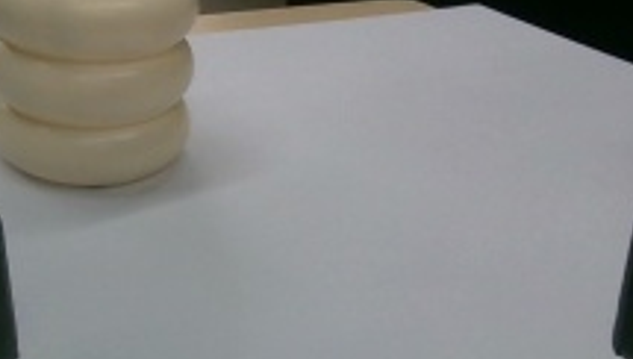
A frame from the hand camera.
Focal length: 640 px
What distance separates the spot at (69, 13) from the camera?
Answer: 0.256 m
Tell me which of the spot at (578, 7) and the spot at (537, 57) sits nearer to the lens.
Answer: the spot at (537, 57)
depth of the spot at (69, 251)
Answer: 0.262 m
Can you tell how far the spot at (298, 239) is from the camera?
Answer: 0.299 m
